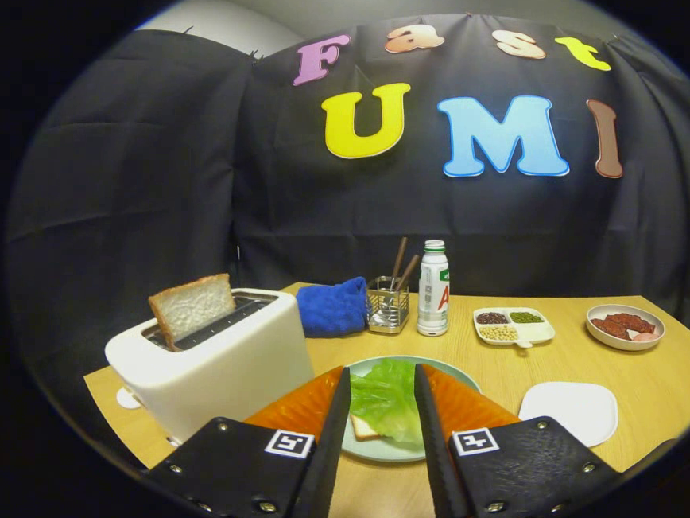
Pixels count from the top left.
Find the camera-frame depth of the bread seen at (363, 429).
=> about 8.7 inches
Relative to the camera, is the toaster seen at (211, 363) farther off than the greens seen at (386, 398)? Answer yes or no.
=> no
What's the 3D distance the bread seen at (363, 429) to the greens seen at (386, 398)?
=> about 2.2 inches
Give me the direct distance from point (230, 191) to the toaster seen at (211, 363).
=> about 41.5 inches
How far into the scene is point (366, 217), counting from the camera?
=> about 31.0 inches
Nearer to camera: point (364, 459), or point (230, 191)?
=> point (364, 459)
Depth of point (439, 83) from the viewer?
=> about 23.8 inches
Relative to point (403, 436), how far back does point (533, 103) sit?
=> about 10.5 inches
